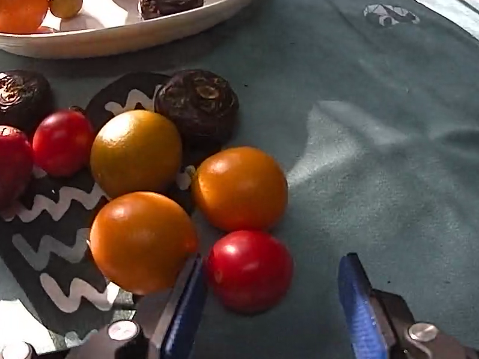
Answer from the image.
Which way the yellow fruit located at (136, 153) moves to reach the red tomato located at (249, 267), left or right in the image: right.
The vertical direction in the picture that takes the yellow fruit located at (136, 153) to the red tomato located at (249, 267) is down.
